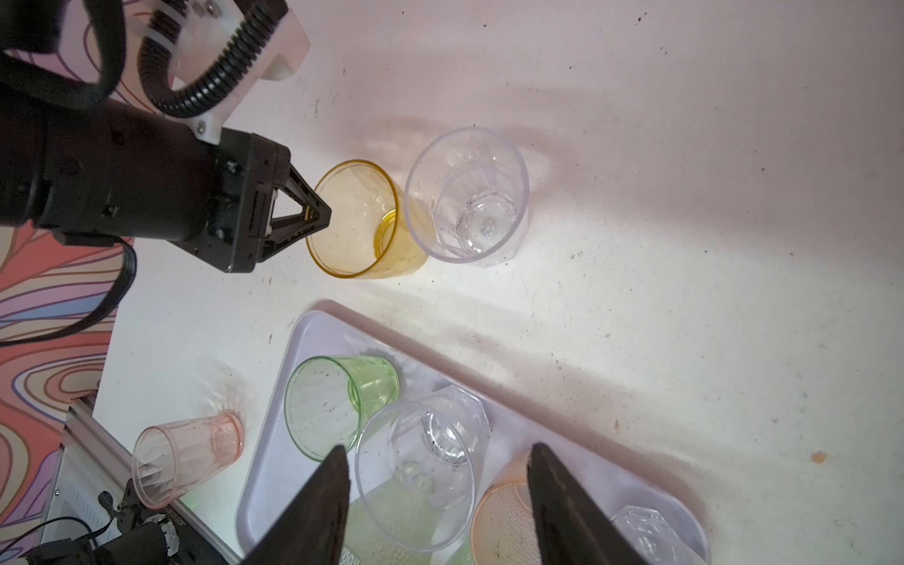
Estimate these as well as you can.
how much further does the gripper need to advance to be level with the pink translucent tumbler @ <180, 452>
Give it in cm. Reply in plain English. The approach-axis offset between the TCP and the pink translucent tumbler @ <180, 452> is 15.2 cm.
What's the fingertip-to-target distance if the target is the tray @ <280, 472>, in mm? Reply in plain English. The distance separating the tray @ <280, 472> from the fingertips is 337 mm.
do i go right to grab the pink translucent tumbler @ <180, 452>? No.
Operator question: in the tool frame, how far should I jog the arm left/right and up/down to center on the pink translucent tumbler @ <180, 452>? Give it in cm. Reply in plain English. The in-plane displacement from the gripper axis to the pink translucent tumbler @ <180, 452> amounts to 26.4 cm to the left and 20.2 cm down.
